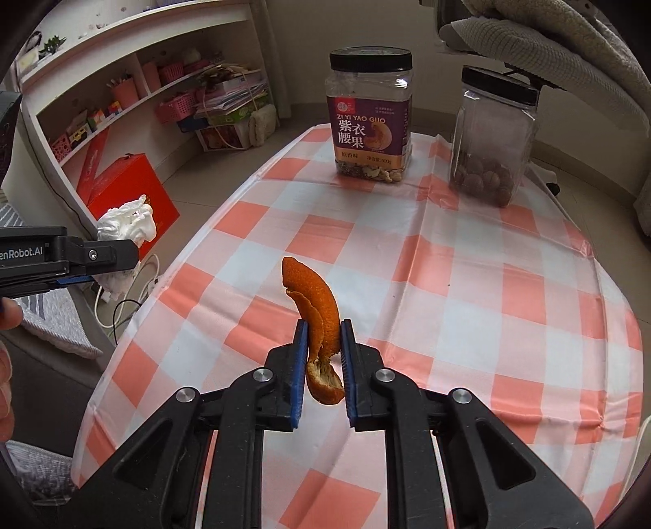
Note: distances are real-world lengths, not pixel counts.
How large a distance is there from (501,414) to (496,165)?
0.257 m

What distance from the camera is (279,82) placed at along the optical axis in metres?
0.935

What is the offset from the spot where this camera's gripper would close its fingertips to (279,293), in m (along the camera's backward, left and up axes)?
(-0.096, 0.043, 0.012)

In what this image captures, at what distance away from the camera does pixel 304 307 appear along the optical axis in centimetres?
12.1

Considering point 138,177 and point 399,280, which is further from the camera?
point 138,177

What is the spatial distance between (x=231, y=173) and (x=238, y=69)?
484 mm

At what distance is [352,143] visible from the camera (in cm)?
27.4

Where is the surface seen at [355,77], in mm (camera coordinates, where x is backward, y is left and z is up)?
(-202, -31, 194)

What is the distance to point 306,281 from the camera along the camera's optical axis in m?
0.127

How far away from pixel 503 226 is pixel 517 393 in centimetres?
18.4

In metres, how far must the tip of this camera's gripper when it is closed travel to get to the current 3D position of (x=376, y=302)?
0.086

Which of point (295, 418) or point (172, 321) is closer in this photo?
point (295, 418)

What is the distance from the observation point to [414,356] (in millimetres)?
172

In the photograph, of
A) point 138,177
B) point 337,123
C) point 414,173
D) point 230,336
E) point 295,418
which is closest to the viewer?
point 295,418

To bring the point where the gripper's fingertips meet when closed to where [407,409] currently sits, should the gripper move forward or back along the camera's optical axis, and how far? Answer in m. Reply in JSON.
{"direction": "back", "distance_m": 0.070}

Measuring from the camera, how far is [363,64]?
7.32 inches

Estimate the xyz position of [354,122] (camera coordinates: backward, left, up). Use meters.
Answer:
(-0.247, -0.032, 0.161)

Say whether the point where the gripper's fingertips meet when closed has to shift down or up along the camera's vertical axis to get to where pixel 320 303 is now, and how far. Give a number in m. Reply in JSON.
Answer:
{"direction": "up", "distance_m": 0.019}

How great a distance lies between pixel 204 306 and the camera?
227 mm

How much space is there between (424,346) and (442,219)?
142mm

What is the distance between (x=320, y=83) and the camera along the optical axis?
95.8 centimetres

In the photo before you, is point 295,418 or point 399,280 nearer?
point 295,418

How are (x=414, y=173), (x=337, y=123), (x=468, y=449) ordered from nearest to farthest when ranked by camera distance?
(x=468, y=449)
(x=337, y=123)
(x=414, y=173)

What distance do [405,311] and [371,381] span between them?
130 millimetres

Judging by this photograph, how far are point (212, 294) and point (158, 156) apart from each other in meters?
1.168

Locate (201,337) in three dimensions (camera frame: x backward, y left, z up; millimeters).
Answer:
(-206, 115, -66)

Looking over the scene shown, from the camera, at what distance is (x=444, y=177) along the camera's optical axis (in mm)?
290
